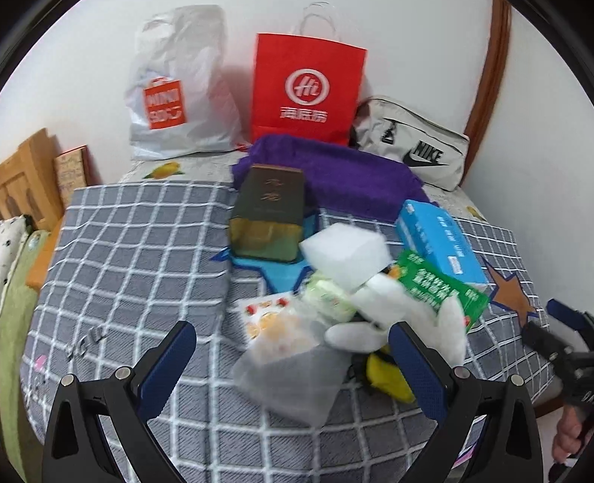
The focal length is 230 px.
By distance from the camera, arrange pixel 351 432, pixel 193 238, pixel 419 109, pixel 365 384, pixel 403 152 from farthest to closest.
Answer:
pixel 419 109 → pixel 403 152 → pixel 193 238 → pixel 365 384 → pixel 351 432

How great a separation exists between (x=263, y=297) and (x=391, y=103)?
52.4 cm

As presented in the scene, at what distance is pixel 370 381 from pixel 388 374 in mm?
17

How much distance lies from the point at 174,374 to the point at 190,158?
1.507 feet

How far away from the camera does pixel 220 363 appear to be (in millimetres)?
171

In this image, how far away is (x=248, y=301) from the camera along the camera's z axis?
0.212 m

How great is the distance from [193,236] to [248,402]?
0.204m

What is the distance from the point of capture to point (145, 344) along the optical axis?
0.167 metres

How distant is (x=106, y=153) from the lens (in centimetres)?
50.6

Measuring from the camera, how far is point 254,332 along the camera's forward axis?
0.623 feet

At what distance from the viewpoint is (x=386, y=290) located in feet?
0.582

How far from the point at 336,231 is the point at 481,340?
249 millimetres

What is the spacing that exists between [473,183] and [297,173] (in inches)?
28.84

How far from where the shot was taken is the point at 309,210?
0.345 m

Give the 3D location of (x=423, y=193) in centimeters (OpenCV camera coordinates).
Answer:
(24.6, -9.6, 39.8)

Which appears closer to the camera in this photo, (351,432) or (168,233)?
(351,432)

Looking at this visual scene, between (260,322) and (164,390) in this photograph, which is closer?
(164,390)

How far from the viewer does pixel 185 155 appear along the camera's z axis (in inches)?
17.07

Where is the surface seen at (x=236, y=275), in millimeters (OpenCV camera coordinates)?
(-67, 37, 249)

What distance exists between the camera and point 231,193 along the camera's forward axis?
0.339 meters

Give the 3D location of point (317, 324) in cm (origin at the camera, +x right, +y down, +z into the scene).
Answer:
(2.0, 7.9, 21.2)

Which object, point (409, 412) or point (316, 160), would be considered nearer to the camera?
point (409, 412)

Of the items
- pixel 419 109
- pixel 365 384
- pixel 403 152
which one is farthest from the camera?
pixel 419 109
